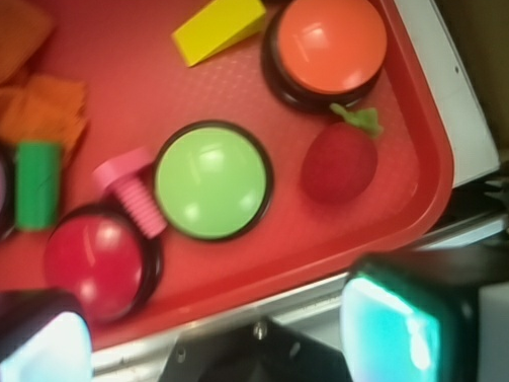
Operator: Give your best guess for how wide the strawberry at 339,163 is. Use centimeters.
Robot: 4.3 cm.
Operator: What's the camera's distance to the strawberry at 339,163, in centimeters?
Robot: 20.3 cm.
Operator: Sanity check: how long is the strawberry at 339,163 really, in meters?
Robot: 0.062 m.
